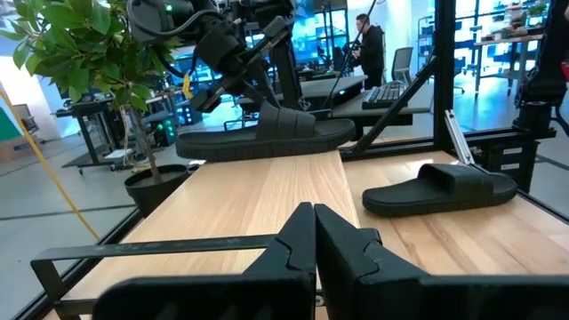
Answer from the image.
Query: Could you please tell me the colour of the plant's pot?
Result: The plant's pot is black.
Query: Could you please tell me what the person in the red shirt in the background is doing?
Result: The person in the background is actually wearing dark clothing rather than a red shirt, and appears to be standing near a desk.
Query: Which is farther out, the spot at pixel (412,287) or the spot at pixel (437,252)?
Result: The spot at pixel (437,252).
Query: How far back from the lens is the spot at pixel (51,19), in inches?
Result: Roughly 14.4 inches.
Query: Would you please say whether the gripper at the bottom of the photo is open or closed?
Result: It looks closed.
